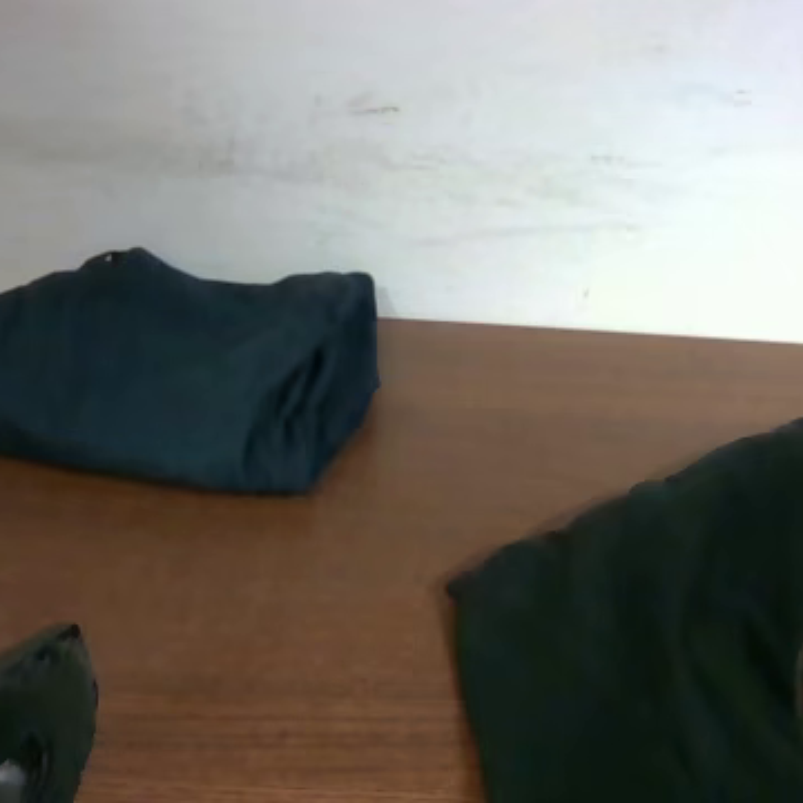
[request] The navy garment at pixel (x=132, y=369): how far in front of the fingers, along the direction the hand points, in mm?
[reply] 317mm
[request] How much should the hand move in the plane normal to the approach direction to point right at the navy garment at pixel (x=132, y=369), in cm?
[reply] left: 18.7cm / down: 9.6cm
